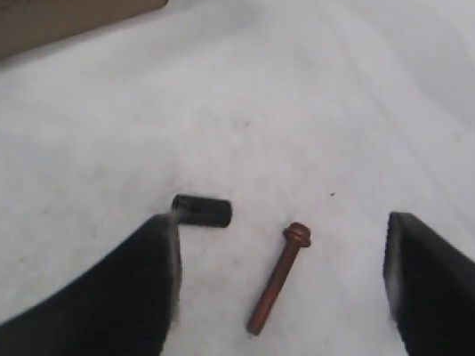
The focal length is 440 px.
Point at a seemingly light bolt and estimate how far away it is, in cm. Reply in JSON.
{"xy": [277, 280], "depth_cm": 26.0}
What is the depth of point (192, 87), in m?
0.29
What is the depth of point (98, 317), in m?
0.07
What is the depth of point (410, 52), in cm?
42.0
